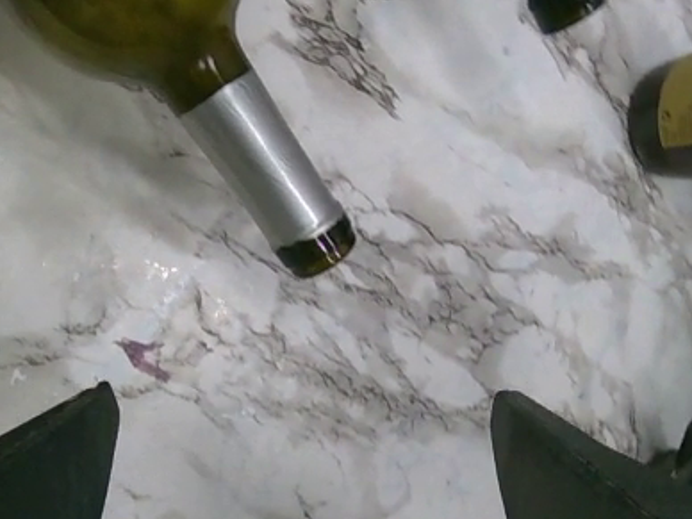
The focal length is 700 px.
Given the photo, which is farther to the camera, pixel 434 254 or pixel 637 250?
pixel 637 250

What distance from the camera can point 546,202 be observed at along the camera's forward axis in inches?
16.24

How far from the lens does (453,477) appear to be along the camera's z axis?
38.8 centimetres

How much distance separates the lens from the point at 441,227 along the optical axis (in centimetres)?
37.6

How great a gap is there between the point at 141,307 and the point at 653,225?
0.334 m

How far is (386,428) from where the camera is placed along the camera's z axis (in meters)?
0.363

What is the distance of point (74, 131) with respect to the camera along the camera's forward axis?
28.2 cm

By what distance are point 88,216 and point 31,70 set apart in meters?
0.059

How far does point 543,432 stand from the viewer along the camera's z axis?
0.378 ft

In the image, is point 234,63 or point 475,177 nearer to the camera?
point 234,63

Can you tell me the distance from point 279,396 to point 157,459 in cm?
6.3

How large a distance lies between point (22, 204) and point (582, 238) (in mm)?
312

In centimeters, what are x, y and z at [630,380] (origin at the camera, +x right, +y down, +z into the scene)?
(18.8, 8.0, 45.9)

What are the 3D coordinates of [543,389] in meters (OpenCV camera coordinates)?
(0.119, 0.079, 0.419)

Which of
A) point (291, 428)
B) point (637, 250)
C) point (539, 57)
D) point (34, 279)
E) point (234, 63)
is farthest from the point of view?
point (637, 250)

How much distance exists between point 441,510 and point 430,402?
0.212 ft

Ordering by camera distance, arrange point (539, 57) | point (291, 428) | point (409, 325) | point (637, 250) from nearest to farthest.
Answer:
point (291, 428), point (409, 325), point (539, 57), point (637, 250)

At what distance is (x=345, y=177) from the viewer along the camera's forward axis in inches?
13.60

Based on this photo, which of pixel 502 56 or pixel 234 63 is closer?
pixel 234 63

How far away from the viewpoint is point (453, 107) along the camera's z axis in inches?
14.82

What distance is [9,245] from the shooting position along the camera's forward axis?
271mm

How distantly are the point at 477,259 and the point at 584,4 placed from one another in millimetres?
144

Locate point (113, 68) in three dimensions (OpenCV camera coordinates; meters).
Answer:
(-0.068, -0.056, 0.209)
